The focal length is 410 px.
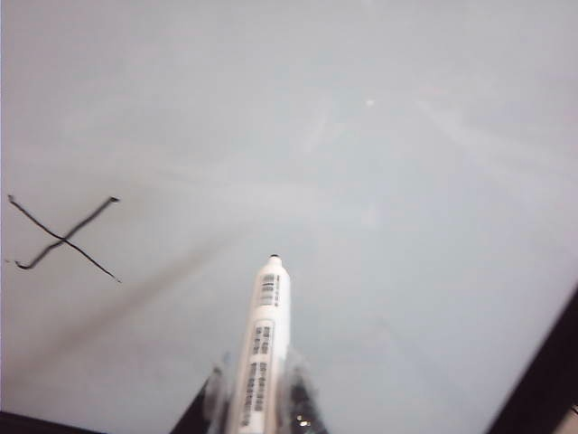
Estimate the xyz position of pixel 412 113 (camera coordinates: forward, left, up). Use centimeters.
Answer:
(22.2, -6.4, 5.5)

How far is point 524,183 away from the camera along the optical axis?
233 mm

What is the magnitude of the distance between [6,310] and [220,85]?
0.245m

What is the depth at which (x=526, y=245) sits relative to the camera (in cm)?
24.9

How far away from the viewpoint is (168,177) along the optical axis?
253 millimetres

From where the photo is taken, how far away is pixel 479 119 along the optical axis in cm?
22.0

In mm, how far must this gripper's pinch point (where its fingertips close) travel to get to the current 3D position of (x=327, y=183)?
161

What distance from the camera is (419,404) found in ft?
1.037

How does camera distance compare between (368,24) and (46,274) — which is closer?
(368,24)

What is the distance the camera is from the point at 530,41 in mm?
202

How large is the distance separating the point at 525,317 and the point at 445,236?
8.4 cm

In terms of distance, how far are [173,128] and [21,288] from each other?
17.8 cm

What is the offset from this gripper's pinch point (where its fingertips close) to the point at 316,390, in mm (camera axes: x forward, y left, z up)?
(224, -26, -98)

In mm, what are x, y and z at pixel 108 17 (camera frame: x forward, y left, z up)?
(218, 98, 104)

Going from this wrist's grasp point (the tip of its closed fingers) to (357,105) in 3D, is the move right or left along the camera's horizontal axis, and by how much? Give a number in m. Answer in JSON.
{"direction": "right", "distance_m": 0.043}

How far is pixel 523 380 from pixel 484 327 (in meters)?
0.057

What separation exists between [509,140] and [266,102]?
0.133 meters

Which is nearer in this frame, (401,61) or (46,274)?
(401,61)

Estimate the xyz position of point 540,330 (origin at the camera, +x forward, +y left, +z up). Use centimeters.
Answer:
(27.6, -16.5, -7.7)

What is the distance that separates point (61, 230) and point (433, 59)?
0.253 m

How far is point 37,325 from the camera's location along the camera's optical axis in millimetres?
317

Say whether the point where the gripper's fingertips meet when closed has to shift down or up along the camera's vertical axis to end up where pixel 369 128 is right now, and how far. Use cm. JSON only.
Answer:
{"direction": "up", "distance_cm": 8.5}

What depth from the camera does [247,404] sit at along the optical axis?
0.083 meters

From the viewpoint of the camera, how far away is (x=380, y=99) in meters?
0.220

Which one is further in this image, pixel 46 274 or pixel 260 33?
pixel 46 274
